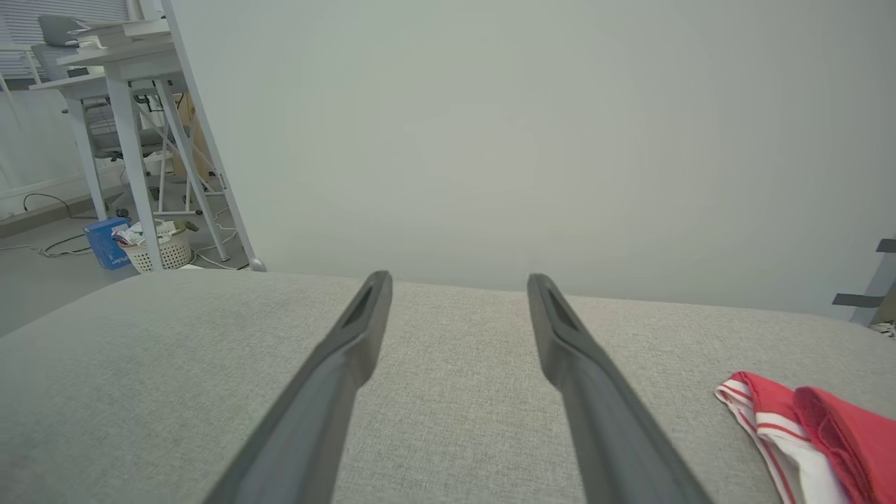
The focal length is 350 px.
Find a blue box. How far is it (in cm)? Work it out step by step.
Location: (110, 254)
Endpoints: (104, 220), (120, 267)
Size in the image = sqrt((120 - 104)^2 + (267 - 220)^2) = 50 px
Real size ≈ 22.4 cm
Depth = focal length * real size / size in the image = 350 * 22.4 / 50 = 156.8 cm
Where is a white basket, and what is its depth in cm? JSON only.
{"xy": [176, 247], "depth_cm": 141.9}
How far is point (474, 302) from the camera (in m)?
0.424
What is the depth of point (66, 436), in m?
0.268
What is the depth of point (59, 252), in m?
1.831
